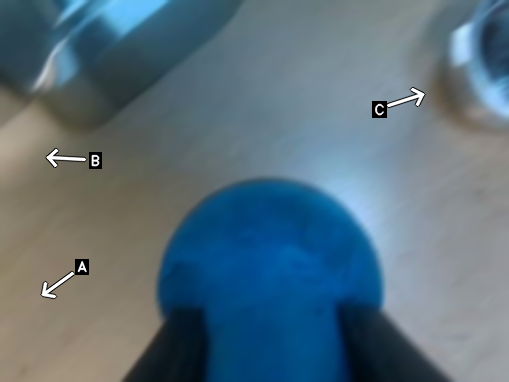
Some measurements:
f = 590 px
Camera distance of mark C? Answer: Depth: 26.8 centimetres.
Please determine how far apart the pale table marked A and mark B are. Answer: Straight line: 5.8 centimetres.
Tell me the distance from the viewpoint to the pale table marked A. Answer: 25.2 centimetres or so.
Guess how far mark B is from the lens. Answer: Roughly 25.4 centimetres.
